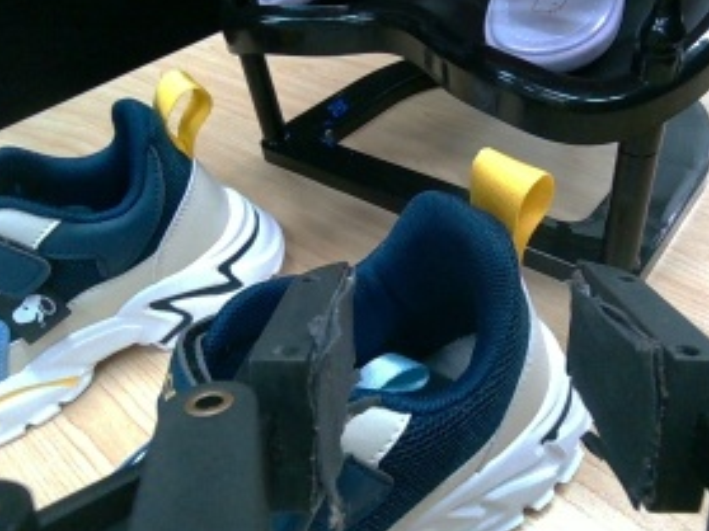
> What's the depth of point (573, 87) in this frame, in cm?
Estimated at 19.4 cm.
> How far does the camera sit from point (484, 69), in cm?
Roughly 21.4 cm.
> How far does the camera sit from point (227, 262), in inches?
Close to 10.7 in.
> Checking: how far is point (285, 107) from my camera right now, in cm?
It's 45.6 cm away.
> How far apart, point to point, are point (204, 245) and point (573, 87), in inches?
Approximately 6.8 in.
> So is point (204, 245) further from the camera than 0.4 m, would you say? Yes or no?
No.
